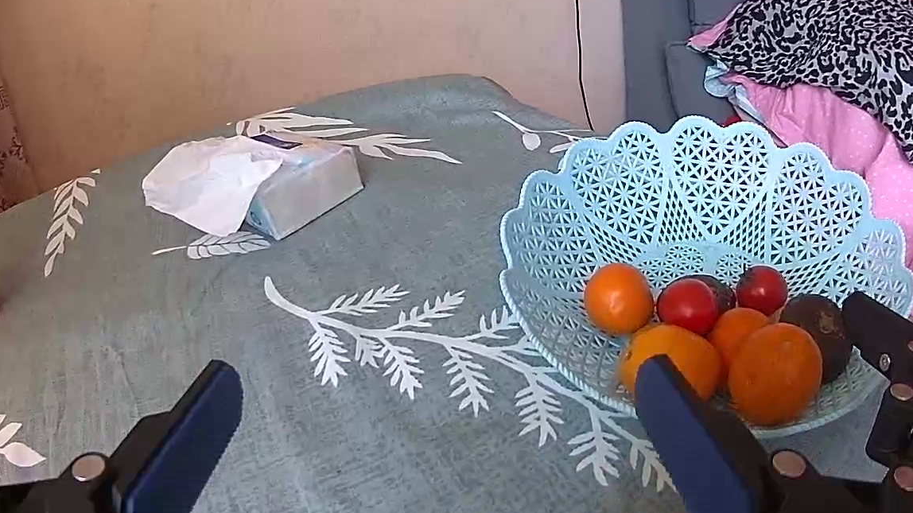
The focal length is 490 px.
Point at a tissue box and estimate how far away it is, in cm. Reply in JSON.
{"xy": [316, 176], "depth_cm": 36.8}
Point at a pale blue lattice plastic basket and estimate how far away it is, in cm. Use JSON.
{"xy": [697, 197], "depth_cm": 28.4}
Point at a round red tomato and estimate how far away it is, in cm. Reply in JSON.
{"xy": [688, 301], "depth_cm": 19.6}
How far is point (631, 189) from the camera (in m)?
0.294
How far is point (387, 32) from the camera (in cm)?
113.6
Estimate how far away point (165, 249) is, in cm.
36.4
